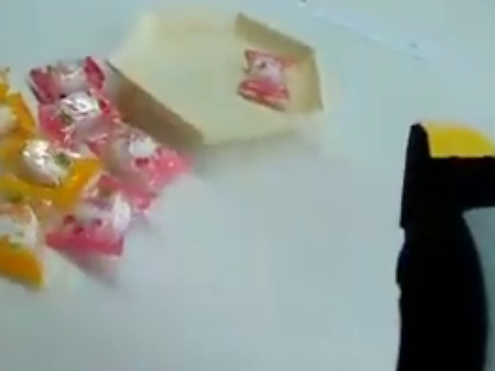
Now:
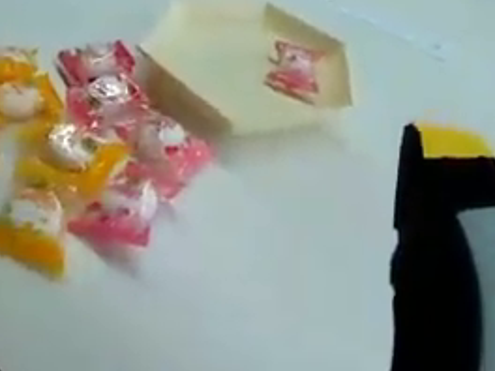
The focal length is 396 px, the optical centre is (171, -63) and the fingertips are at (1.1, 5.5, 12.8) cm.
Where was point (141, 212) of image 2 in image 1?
[114, 223]
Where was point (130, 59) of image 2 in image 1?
[100, 74]
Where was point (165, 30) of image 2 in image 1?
[135, 45]
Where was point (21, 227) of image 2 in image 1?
out of view
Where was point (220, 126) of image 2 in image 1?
[190, 137]
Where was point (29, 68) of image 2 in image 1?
[2, 87]
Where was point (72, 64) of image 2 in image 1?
[43, 81]
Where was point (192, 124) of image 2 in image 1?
[163, 136]
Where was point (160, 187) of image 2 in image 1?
[132, 198]
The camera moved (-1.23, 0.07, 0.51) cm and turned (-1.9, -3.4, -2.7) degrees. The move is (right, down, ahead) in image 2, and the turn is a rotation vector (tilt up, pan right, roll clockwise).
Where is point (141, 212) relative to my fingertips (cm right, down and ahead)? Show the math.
Match in image 1: (114, 223)
Lens distortion: too large to triangulate
Estimated depth: about 18.6 cm
Right of the camera: about -1.7 cm
Down from the camera: about 15.8 cm
Offset = (right, down, depth) - fingertips = (-1.7, 15.8, 18.6) - (1.1, 5.5, 12.8) = (-2.8, 10.3, 5.8) cm
Would the fingertips close on that exact spot? no
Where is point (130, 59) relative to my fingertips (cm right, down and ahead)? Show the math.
Match in image 1: (100, 74)
Lens distortion: too large to triangulate
Estimated depth: about 33.4 cm
Right of the camera: about -3.6 cm
Down from the camera: about 10.7 cm
Offset = (right, down, depth) - fingertips = (-3.6, 10.7, 33.4) - (1.1, 5.5, 12.8) = (-4.7, 5.2, 20.6) cm
Would the fingertips close on that exact spot? no
